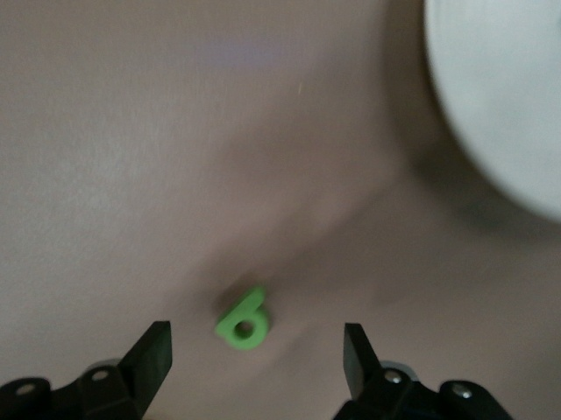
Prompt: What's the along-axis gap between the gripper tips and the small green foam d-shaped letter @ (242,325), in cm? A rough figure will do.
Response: 2 centimetres.

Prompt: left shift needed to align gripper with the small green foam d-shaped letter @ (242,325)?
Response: Yes.

